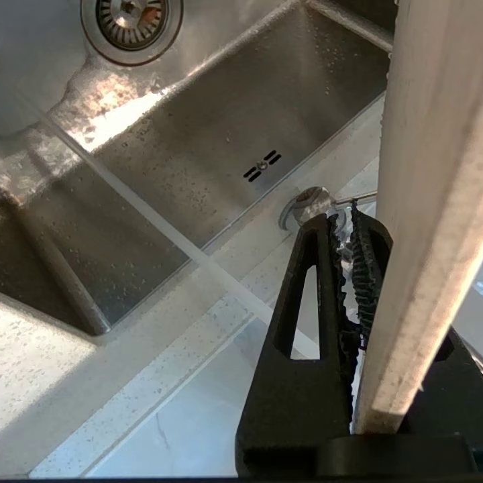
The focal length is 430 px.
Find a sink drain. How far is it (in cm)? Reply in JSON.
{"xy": [129, 25], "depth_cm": 46.1}
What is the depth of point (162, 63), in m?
0.51
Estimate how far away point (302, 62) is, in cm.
56.0
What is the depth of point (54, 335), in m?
0.35
